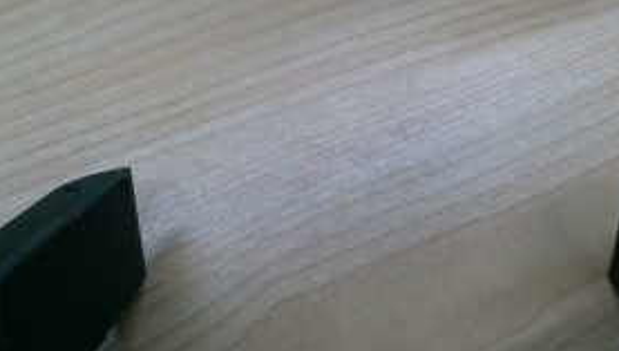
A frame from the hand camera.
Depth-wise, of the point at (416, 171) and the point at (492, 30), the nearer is the point at (416, 171).
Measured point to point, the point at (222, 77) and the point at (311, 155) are 1.6 inches apart.
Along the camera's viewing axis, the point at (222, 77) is 6.2 inches out.
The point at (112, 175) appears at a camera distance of 3.6 inches.
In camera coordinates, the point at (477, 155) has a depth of 5.6 inches.
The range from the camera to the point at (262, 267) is 5.2 inches.
